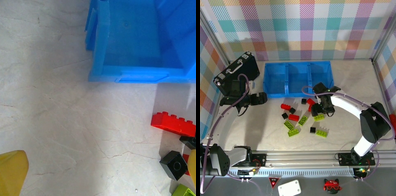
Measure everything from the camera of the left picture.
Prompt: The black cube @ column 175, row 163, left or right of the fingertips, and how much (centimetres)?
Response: Something like 10.7 cm to the right.

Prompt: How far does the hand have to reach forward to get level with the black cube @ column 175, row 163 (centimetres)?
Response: 11.1 cm along the approach axis.

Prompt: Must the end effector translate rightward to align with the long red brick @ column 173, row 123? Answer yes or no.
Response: Yes

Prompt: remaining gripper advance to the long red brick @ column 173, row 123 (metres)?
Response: That'd be 0.138 m.

